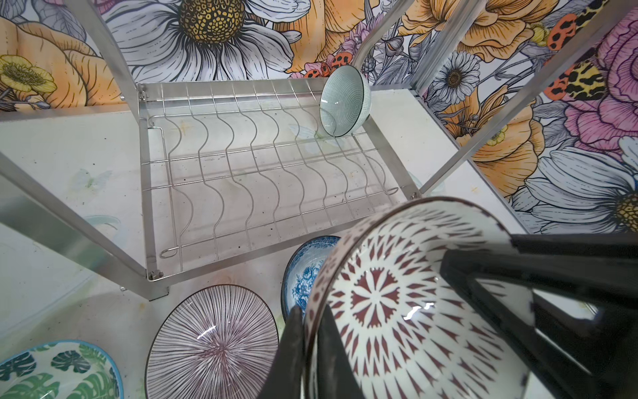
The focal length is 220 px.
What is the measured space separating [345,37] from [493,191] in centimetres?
46.8

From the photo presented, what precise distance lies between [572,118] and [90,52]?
33.41 inches

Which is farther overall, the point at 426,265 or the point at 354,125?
the point at 354,125

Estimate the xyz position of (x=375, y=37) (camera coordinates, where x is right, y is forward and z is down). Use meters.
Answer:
(0.109, 0.376, -0.243)

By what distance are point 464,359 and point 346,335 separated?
6.1 cm

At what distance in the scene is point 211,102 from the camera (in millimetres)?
400

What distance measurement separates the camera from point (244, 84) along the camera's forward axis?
0.41m

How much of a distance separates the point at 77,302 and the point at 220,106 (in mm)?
321

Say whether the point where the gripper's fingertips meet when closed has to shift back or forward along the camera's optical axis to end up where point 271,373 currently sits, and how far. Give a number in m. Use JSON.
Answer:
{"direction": "back", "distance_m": 0.033}

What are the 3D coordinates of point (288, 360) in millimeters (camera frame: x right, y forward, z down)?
(-6, 65, 46)

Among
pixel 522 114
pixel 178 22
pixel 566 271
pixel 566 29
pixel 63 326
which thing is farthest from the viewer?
pixel 522 114

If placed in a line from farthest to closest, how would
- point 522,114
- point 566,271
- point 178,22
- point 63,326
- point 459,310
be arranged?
point 522,114
point 178,22
point 63,326
point 459,310
point 566,271

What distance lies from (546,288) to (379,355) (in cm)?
8.3

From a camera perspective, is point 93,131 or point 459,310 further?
point 93,131

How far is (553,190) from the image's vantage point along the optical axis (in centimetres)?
47.5

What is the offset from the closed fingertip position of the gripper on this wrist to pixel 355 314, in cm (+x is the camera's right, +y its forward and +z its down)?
(2.6, 3.3, 1.4)

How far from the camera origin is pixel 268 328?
9.04 inches

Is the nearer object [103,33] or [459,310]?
[459,310]

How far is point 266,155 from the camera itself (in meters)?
0.41

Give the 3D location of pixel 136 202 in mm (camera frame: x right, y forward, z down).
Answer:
(-246, 315, 13)

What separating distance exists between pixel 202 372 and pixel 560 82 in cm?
73.1

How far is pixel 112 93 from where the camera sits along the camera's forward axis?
0.40m

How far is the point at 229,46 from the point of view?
0.41m

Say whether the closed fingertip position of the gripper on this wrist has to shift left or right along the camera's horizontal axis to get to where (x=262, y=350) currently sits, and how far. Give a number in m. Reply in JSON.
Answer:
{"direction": "left", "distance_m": 0.051}

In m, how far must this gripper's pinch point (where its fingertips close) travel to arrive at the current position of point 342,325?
0.04

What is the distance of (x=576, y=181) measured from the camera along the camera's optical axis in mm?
443

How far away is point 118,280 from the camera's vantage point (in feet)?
0.63
